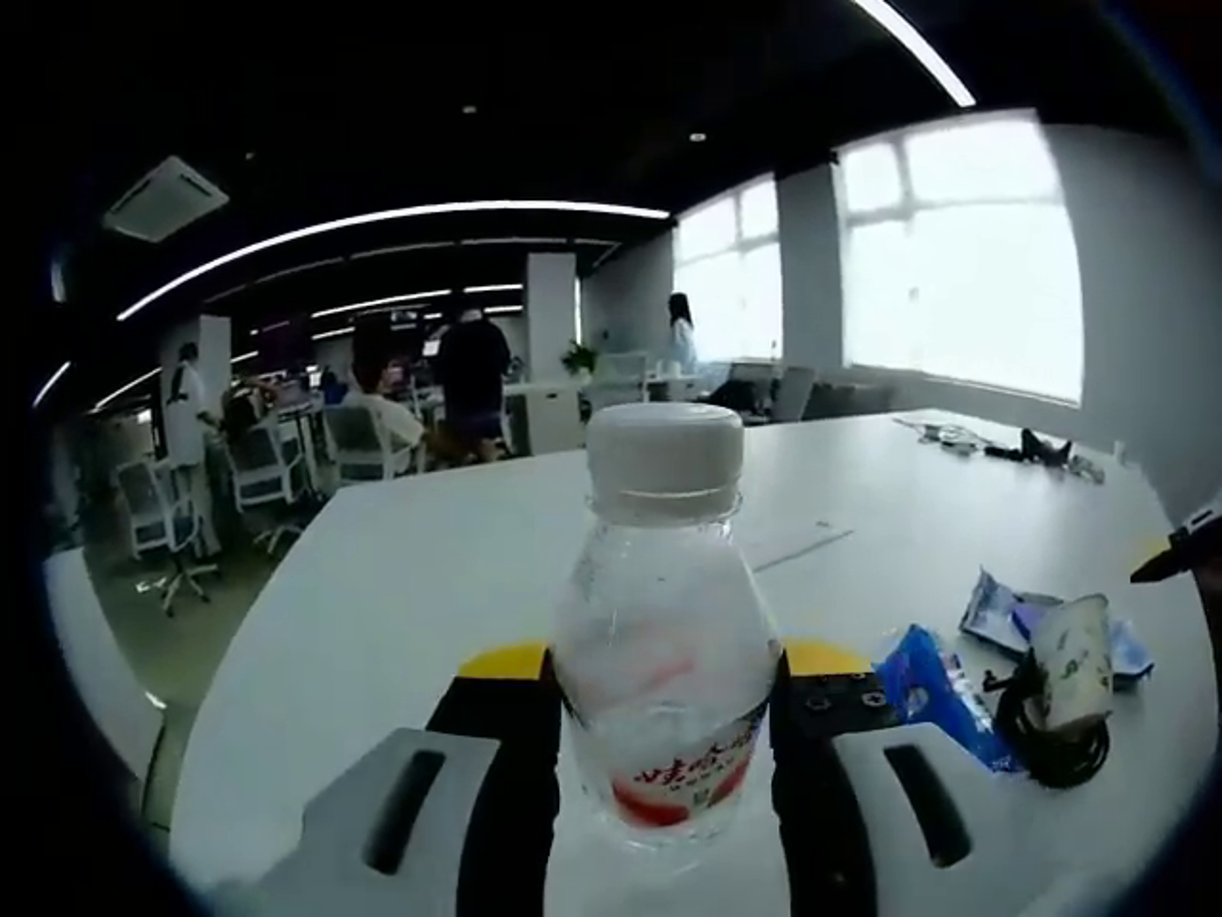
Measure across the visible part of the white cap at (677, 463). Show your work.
True size ≈ 3.0 cm
Edge pixels: (589, 463), (741, 463)
Size in pixels = 741 - 589 = 152 px
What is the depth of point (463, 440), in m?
2.291
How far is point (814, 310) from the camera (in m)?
2.753
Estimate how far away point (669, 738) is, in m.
0.077
